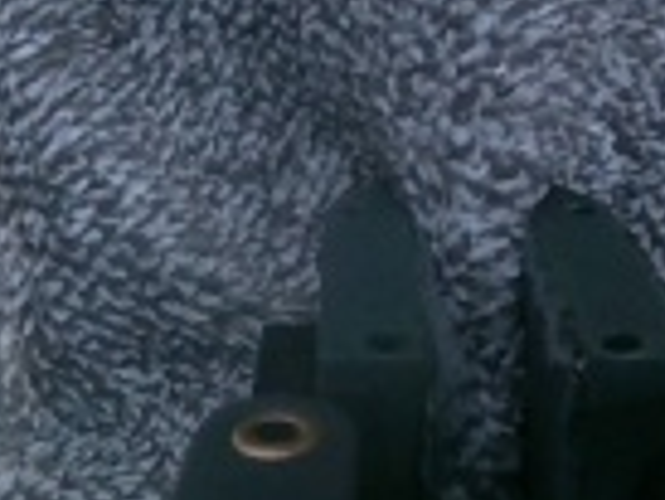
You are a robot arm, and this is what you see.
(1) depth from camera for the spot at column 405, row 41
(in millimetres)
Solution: Roughly 88 mm.
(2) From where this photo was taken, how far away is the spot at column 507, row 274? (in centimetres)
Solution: It's 9.0 cm away.
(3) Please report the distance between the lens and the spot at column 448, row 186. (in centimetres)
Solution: I'd say 9.0 cm.
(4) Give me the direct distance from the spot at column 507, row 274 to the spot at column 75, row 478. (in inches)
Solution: It comes to 1.7 in.
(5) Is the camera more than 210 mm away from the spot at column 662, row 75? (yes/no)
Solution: no
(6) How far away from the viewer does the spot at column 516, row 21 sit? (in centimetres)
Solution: Somewhere near 8.7 cm.
